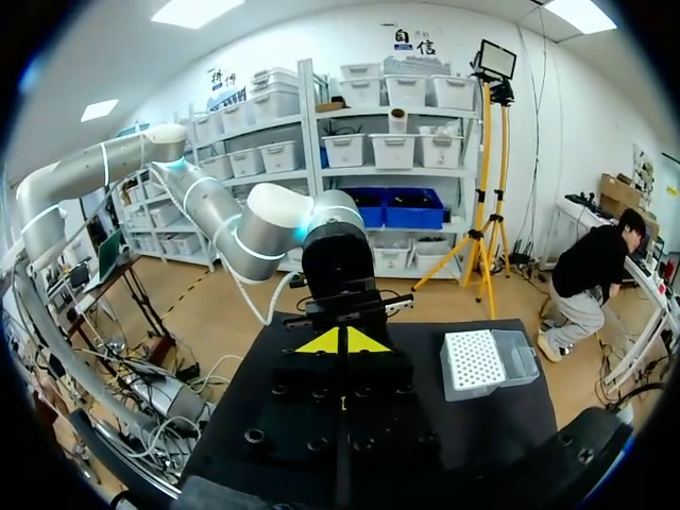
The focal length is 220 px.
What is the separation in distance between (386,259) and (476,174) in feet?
3.107

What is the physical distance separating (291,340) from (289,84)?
1745 millimetres

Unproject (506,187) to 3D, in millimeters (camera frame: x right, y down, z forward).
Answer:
(1530, -573, 1661)

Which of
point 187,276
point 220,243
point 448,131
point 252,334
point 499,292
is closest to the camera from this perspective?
point 220,243

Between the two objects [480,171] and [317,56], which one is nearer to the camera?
[480,171]

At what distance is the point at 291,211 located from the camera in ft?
1.101

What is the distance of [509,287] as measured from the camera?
5.293 ft

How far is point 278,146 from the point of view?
1491 mm

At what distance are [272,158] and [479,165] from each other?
1489 millimetres

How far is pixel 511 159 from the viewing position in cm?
152.9

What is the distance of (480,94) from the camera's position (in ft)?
3.186

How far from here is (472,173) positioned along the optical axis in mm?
1298

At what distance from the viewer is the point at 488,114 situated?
3.223 ft

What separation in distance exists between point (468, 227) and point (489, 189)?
0.588 meters

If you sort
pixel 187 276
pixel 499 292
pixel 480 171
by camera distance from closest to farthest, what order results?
pixel 480 171
pixel 499 292
pixel 187 276

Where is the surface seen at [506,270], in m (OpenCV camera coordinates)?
(1.572, 0.216, 1.761)

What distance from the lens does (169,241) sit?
2311 mm

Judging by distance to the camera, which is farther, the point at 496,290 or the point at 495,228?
the point at 496,290

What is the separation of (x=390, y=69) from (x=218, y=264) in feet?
8.951

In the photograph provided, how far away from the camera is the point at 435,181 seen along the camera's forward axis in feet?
6.125

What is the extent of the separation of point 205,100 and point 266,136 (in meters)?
1.088

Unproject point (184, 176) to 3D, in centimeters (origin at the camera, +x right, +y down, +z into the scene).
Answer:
(-35.0, -15.6, 38.1)

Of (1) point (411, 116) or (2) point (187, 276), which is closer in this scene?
(1) point (411, 116)
